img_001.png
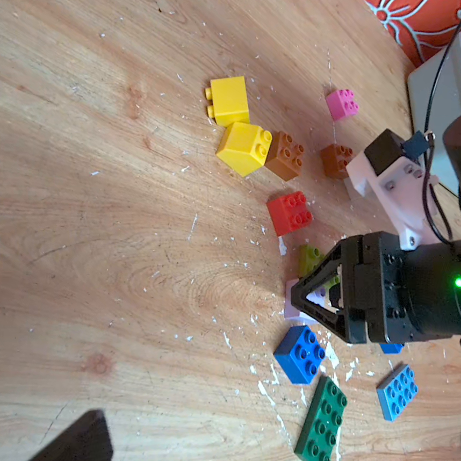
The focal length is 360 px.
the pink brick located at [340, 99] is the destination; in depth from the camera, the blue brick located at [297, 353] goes farther
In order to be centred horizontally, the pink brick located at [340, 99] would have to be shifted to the left.
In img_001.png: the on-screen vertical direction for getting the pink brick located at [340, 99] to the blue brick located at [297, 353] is down
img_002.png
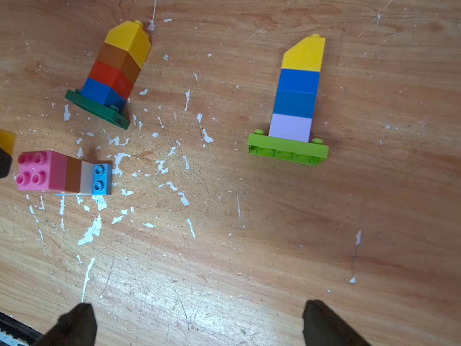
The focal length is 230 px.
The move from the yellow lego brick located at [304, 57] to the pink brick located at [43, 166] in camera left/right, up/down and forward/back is 8.8 inches left, 3.5 inches down and 0.1 inches back.
